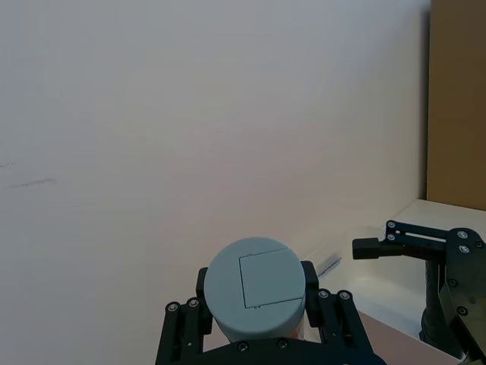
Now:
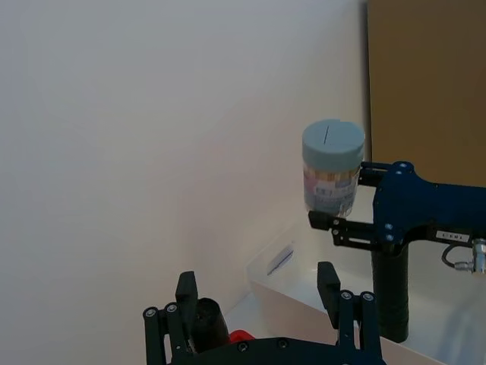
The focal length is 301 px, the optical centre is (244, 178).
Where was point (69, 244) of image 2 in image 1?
[140, 231]
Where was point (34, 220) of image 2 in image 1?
[115, 208]
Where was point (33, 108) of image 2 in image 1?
[122, 110]
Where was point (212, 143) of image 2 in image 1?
[268, 148]
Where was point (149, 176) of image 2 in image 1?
[210, 176]
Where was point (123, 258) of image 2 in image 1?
[183, 249]
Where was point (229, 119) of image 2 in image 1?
[286, 125]
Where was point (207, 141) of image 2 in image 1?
[264, 146]
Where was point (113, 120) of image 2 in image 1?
[184, 123]
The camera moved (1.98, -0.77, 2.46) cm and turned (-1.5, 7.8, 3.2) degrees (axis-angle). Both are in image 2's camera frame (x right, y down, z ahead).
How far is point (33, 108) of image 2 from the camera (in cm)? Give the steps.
In image 1: (122, 110)
Lens distortion: small
Without the rotation = (122, 110) rotated by (1.5, -7.8, -3.2) degrees = (66, 105)
Parallax in x = 66 − 33 = 33 px
Pixels from centre = 66 − 244 = -178 px
Depth = (focal length × move right − pixels from centre × move ahead) ÷ parallax = (301 × 1.98 − (-178) × 2.46) ÷ 33 = (595.98 − (-437.88)) ÷ 33 = 1033.86 ÷ 33 = 31.3 cm
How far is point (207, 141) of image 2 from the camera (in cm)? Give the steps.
In image 1: (264, 146)
Lens distortion: small
Without the rotation = (264, 146) rotated by (1.5, -7.8, -3.2) degrees = (221, 138)
Parallax in x = 221 − 207 = 14 px
Pixels from centre = 221 − 244 = -23 px
Depth = (focal length × move right − pixels from centre × move ahead) ÷ parallax = (301 × 1.98 − (-23) × 2.46) ÷ 14 = (595.98 − (-56.58)) ÷ 14 = 652.56 ÷ 14 = 46.6 cm
